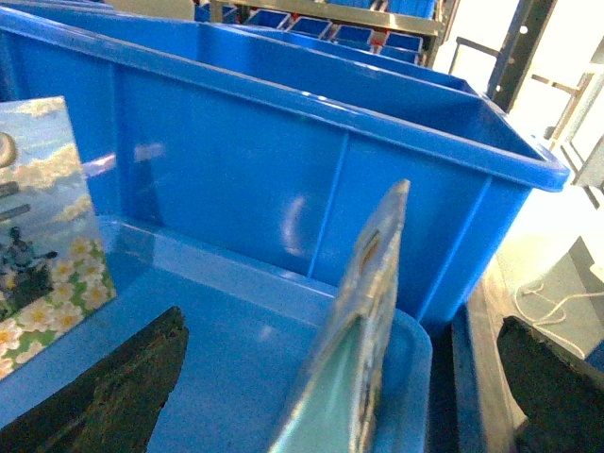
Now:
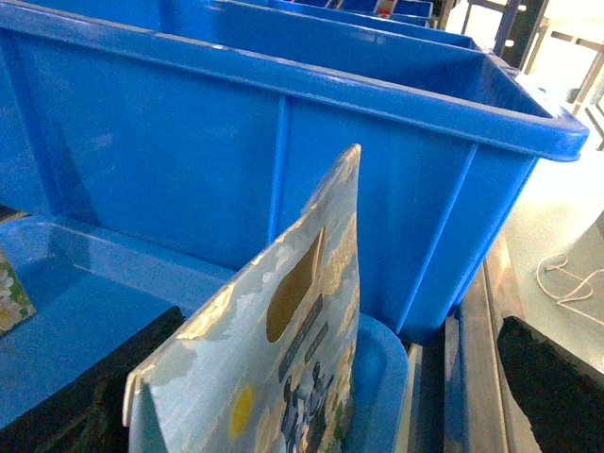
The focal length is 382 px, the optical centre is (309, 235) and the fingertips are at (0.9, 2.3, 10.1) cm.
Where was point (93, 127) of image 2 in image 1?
[169, 142]
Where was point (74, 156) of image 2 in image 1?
[151, 166]
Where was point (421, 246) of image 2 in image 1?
[440, 256]
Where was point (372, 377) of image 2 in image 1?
[403, 355]
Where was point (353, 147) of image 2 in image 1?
[403, 181]
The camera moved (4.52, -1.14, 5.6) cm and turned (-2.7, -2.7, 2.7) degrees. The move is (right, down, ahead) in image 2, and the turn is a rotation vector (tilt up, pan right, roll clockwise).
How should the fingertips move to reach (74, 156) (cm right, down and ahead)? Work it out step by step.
Match in image 1: (151, 166)
Lens distortion: small
Corrected for the turn = (151, 166) rotated by (2.7, 2.7, -2.7) degrees = (167, 156)
Parallax in x = 167 - 74 = 93 px
Pixels from centre = 167 - 309 = -142 px
Depth = (focal length · move right - pixels from centre · move ahead) / parallax = (382 · 4.52 - (-142) · 5.6) / 93 = (1726.64 - (-795.2)) / 93 = 2521.84 / 93 = 27.1 cm
Right of the camera ≈ -16.9 cm
Down from the camera ≈ -5.7 cm
Offset = (right, down, depth) - fingertips = (-16.9, -5.7, 27.1) - (0.9, 2.3, 10.1) = (-17.8, -8.0, 17.0) cm
Between the fingers? no
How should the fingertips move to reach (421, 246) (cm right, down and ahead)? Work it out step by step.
Match in image 1: (440, 256)
Lens distortion: small
Corrected for the turn = (440, 256) rotated by (2.7, 2.7, -2.7) degrees = (461, 231)
Parallax in x = 461 - 421 = 40 px
Pixels from centre = 461 - 309 = 152 px
Depth = (focal length · move right - pixels from centre · move ahead) / parallax = (382 · 4.52 - 152 · 5.6) / 40 = (1726.64 - 851.2) / 40 = 875.44 / 40 = 21.9 cm
Right of the camera = (x - centre x) · depth / focal length = (421 - 309) · 21.9 / 382 = 6.4 cm
Down from the camera = (y - centre y) · depth / focal length = (246 - 235) · 21.9 / 382 = 0.6 cm
Offset = (right, down, depth) - fingertips = (6.4, 0.6, 21.9) - (0.9, 2.3, 10.1) = (5.5, -1.7, 11.8) cm
Between the fingers? no
